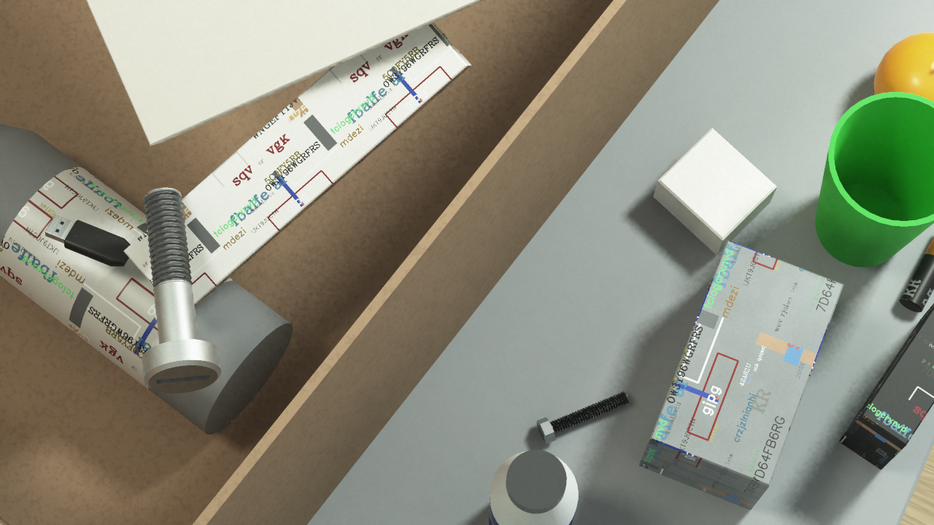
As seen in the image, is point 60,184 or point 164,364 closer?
point 164,364

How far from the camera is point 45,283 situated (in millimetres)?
1103

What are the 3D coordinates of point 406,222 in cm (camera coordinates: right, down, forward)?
(-3.6, -2.4, 117.9)

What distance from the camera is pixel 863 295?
116.9cm

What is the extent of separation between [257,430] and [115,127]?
20.3 cm

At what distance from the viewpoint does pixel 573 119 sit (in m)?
1.059

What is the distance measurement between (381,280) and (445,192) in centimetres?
6.5

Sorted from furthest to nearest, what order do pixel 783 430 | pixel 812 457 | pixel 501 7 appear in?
pixel 501 7
pixel 812 457
pixel 783 430

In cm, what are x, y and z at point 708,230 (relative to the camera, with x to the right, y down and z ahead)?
(13.8, -1.8, 115.2)

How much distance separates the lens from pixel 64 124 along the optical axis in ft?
3.928

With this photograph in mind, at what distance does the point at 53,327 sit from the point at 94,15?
21.4 centimetres

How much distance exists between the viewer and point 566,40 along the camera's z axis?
121.2 cm

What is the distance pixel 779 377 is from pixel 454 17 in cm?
30.5

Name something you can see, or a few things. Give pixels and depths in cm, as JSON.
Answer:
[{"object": "block", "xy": [714, 191], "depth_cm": 115.5}, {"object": "bolt", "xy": [174, 303], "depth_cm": 100.2}]

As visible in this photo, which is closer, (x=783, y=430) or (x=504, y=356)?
(x=783, y=430)

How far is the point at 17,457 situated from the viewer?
3.741 feet

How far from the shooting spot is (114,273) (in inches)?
42.98

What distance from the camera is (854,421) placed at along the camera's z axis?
1.121 m
